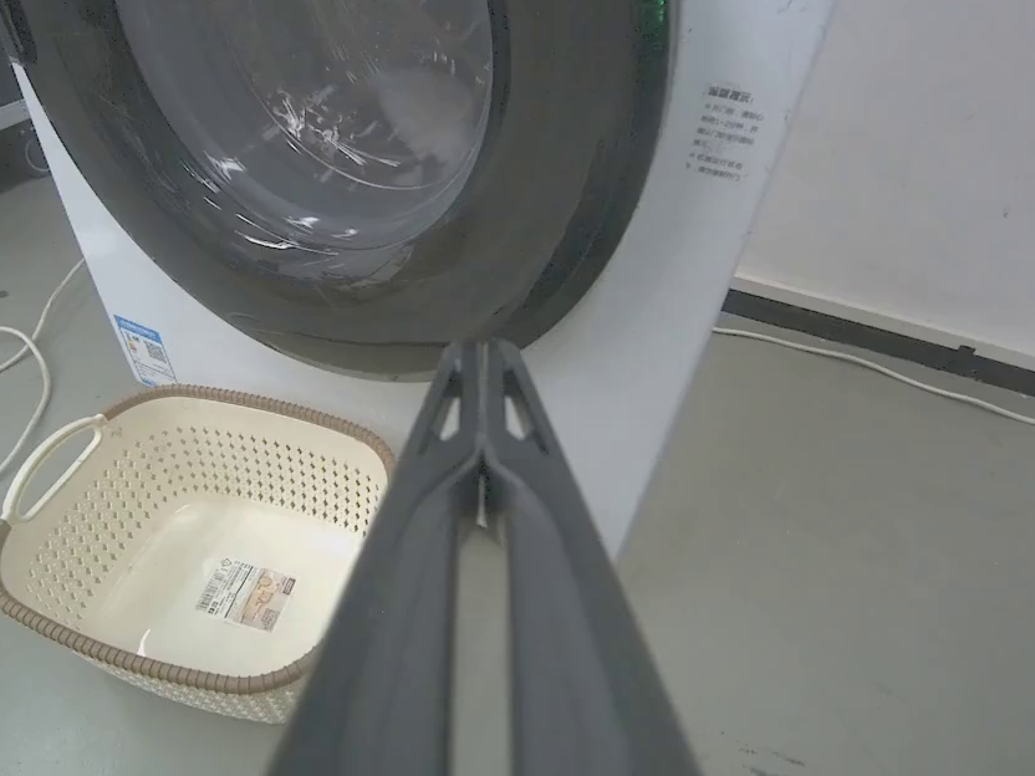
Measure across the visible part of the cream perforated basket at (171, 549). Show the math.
Actual size ≈ 25.6 cm
Opposite edges: (118, 677), (236, 393)
Size in the image = √((236 - 118)² + (677 - 393)²) = 308 px
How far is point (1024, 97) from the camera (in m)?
0.651
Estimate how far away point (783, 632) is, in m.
0.580
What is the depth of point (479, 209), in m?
0.361
